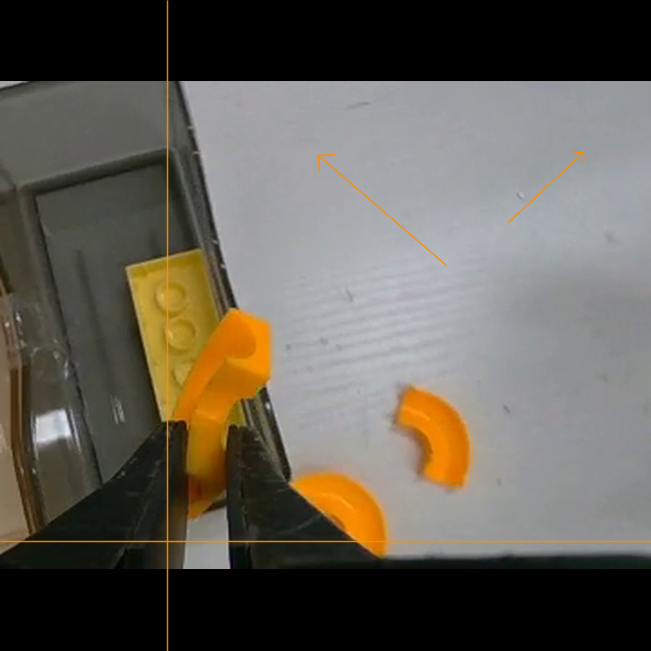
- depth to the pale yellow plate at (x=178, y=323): 27.7 centimetres.
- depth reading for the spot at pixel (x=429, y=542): 28.4 centimetres.
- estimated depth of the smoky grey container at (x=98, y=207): 29.8 centimetres.
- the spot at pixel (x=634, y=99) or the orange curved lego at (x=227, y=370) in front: The orange curved lego at (x=227, y=370).
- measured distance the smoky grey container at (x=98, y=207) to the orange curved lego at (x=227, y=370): 18.2 centimetres.
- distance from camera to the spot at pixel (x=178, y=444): 13.2 centimetres.
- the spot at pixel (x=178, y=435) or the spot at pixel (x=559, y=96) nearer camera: The spot at pixel (x=178, y=435).
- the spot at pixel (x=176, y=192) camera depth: 30.3 centimetres.
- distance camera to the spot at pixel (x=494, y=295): 31.2 centimetres.
